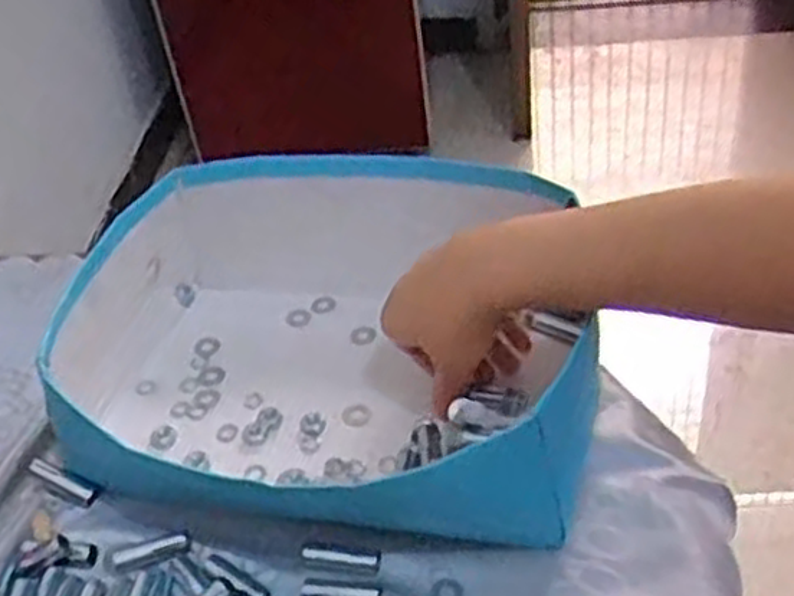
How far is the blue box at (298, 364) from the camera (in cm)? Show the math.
Edge pixels: (36, 357), (598, 357)
True size ≈ 32.3 cm
Size in pixels = 598 - 36 = 562 px
Focal length ≈ 970 px
Distance from the camera = focal length * true size / size in pixels = 970 * 32.3 / 562 = 55.7 cm
